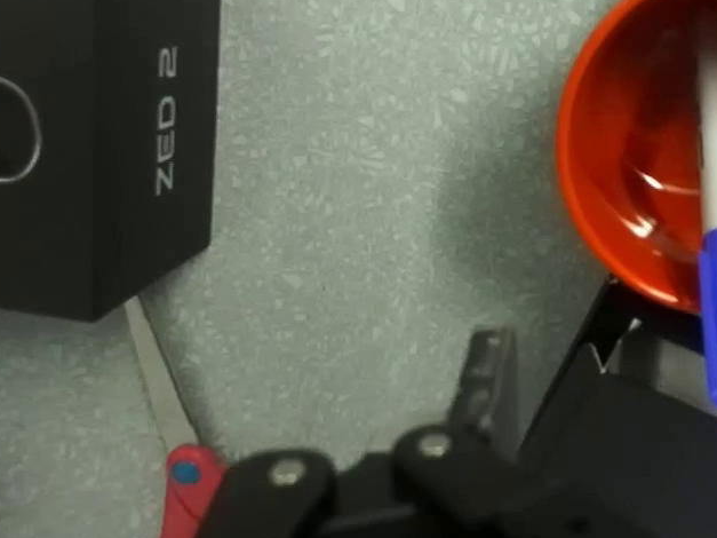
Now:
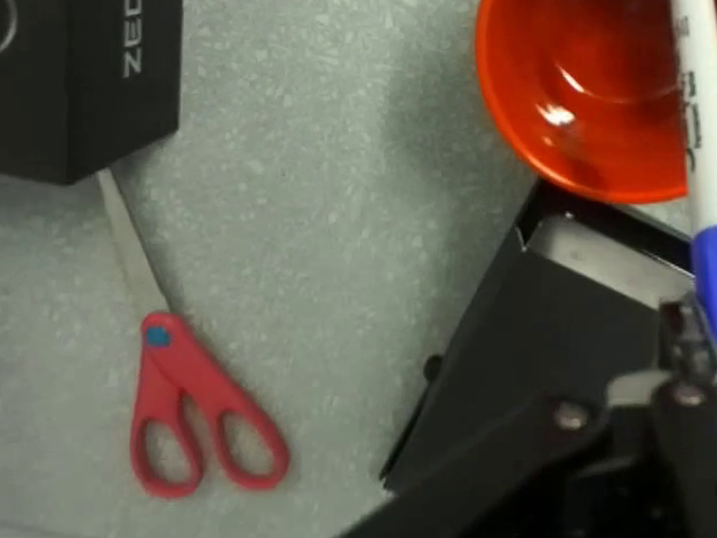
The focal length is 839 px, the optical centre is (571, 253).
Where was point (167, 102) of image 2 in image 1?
[199, 218]
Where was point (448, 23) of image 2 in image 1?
[502, 120]
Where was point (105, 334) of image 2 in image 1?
[127, 470]
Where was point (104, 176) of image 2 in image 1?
[131, 303]
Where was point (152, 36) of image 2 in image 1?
[185, 148]
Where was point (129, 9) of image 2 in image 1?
[162, 122]
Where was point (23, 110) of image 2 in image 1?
[46, 238]
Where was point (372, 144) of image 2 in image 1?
[419, 253]
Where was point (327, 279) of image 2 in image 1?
[371, 401]
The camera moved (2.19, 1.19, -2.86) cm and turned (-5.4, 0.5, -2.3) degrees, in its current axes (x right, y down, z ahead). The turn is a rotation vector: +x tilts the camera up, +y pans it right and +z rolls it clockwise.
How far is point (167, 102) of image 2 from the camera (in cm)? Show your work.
Same point in image 1: (199, 218)
Lens distortion: small
Corrected for the turn = (199, 218) rotated by (5.4, -0.5, 2.3) degrees = (190, 123)
Disparity in x = 190 - 167 = 23 px
Pixels from centre = 190 - 571 = -381 px
Depth = (focal length * move right - pixels from centre * move ahead) / disparity = (839 * 2.19 - (-381) * (-2.86)) / 23 = (1837.41 - 1089.66) / 23 = 747.75 / 23 = 32.5 cm
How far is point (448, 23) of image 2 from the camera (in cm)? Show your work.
Same point in image 1: (502, 120)
Lens distortion: small
Corrected for the turn = (502, 120) rotated by (5.4, -0.5, 2.3) degrees = (500, 34)
Disparity in x = 500 - 448 = 52 px
Pixels from centre = 500 - 571 = -71 px
Depth = (focal length * move right - pixels from centre * move ahead) / disparity = (839 * 2.19 - (-71) * (-2.86)) / 52 = (1837.41 - 203.06) / 52 = 1634.35 / 52 = 31.4 cm
